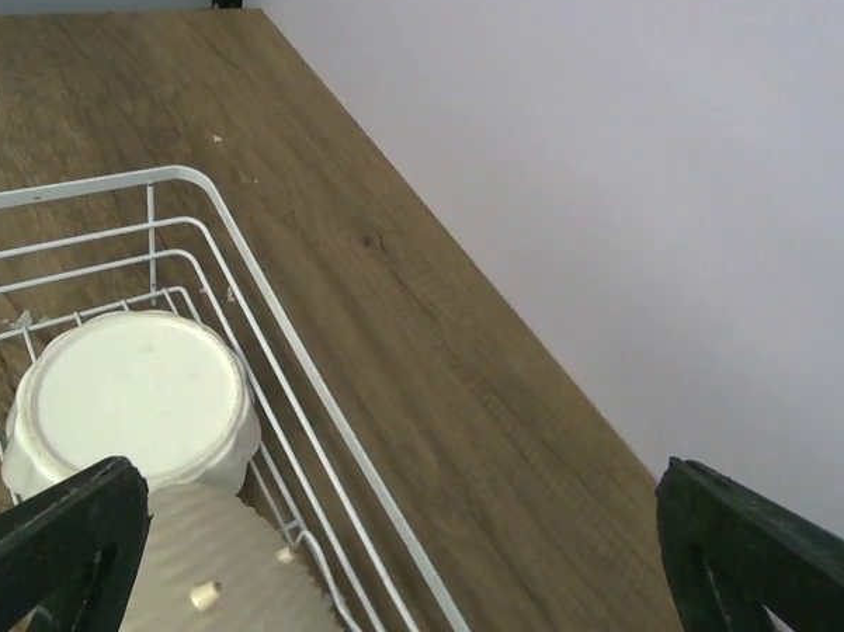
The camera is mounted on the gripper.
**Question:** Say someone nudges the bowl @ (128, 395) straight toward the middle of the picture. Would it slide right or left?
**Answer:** right

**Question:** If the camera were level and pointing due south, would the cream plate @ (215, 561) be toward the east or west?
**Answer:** east

